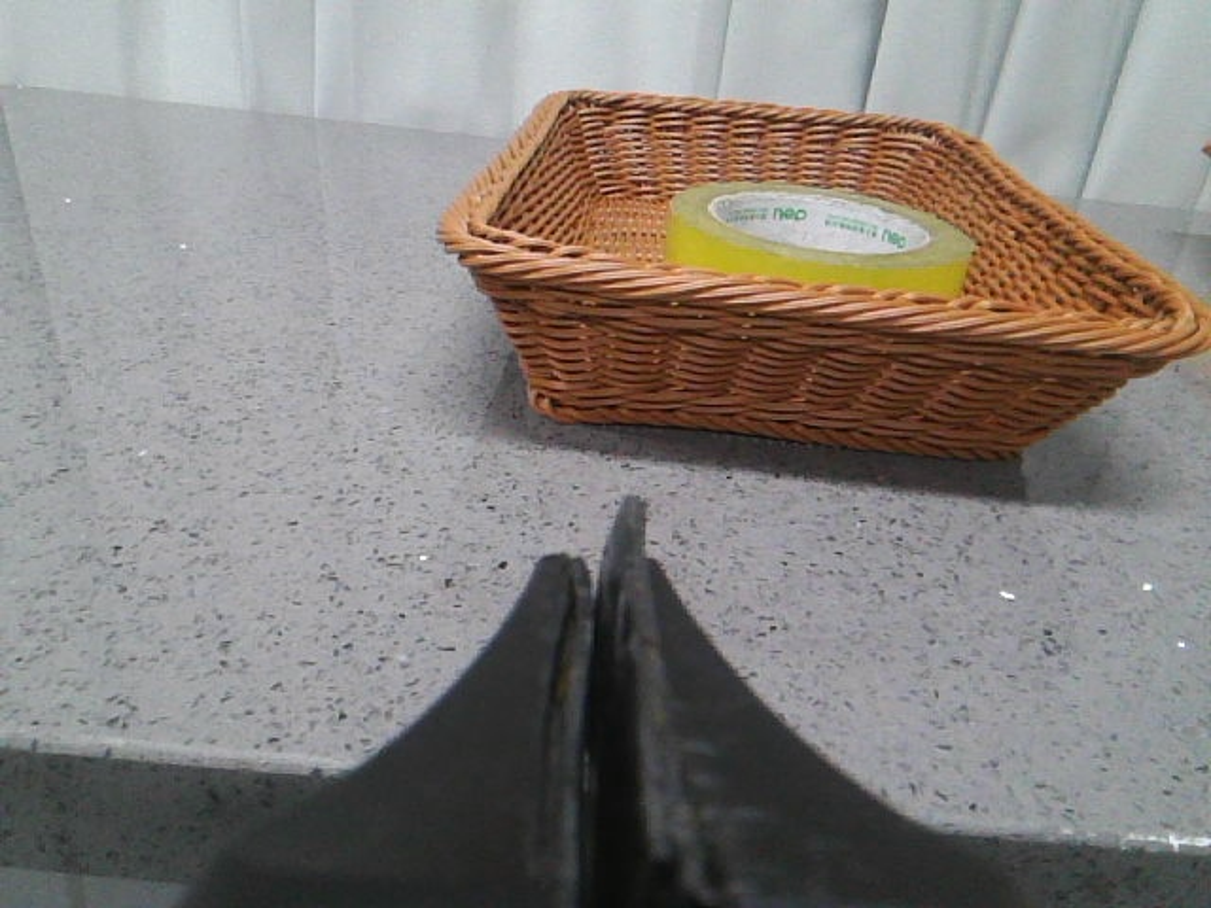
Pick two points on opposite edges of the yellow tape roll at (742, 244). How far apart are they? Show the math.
Actual size: about 10.3 cm
Opposite edges: (671, 215), (969, 257)
Size in pixels = sqrt((969 - 671)^2 + (257 - 215)^2) = 301 px
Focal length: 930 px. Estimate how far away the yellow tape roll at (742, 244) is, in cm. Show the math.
Distance from the camera = focal length * actual size / size in pixels = 930 * 10.3 / 301 = 31.8 cm
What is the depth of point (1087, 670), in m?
0.23
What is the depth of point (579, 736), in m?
0.09
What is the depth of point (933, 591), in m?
0.26
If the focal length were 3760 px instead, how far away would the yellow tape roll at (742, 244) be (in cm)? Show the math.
Distance from the camera = focal length * actual size / size in pixels = 3760 * 10.3 / 301 = 128.7 cm
